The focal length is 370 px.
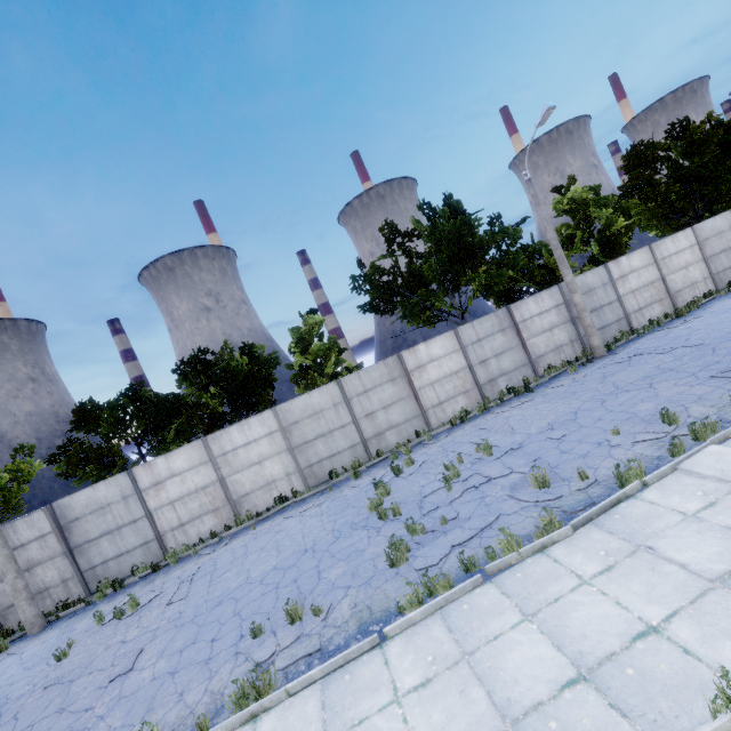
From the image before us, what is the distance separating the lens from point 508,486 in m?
8.68

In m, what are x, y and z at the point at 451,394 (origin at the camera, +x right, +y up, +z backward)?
(3.87, -1.31, -16.42)

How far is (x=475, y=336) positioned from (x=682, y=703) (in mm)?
14230

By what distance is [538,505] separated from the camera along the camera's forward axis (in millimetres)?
7430

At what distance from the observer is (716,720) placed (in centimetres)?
310

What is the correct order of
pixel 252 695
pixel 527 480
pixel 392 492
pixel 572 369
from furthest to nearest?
pixel 572 369, pixel 392 492, pixel 527 480, pixel 252 695

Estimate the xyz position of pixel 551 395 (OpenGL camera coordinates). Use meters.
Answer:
(7.12, -1.16, -14.02)

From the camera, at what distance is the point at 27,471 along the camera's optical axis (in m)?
17.2

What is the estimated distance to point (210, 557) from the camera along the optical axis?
40.2 feet

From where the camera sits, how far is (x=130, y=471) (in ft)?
45.8

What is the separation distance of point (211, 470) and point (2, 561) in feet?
22.0

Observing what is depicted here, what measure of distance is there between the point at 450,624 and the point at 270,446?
10.8 meters

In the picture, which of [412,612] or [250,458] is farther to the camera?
[250,458]

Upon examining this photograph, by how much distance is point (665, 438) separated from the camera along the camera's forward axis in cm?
790

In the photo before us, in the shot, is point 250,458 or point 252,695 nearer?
point 252,695

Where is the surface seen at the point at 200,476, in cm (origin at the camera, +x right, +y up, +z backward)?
(-652, -440, -1444)

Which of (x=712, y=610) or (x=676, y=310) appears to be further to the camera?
(x=676, y=310)

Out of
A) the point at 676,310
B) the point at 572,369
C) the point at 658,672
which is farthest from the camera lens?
the point at 676,310

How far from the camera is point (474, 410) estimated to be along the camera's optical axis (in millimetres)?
16516

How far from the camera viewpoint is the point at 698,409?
8484 mm

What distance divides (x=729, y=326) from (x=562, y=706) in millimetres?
15492

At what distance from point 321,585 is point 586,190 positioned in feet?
76.5

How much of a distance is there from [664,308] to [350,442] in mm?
17325
